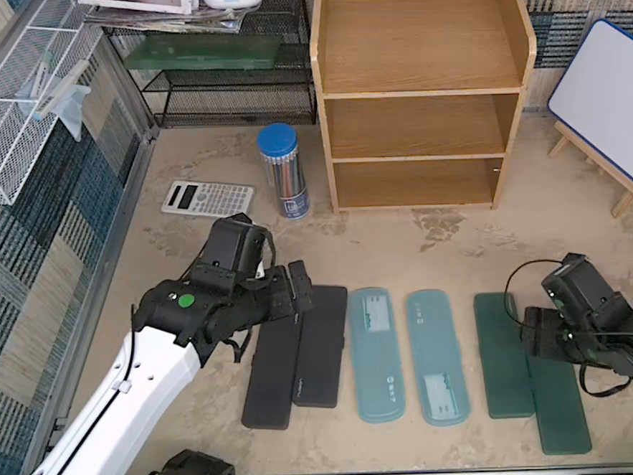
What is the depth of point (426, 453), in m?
0.81
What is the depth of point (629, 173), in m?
1.02
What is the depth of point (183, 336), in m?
0.51
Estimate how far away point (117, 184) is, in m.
1.16
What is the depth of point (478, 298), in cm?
93.9
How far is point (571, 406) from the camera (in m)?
0.82
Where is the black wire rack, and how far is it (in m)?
(248, 76), 1.182 m
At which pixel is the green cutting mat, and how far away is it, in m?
(155, 50), 1.013 m
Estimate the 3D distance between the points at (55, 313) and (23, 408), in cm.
14.9
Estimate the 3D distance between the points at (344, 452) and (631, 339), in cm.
46.5
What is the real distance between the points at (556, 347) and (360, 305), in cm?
34.0
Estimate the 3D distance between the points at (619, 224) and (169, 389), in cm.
86.3
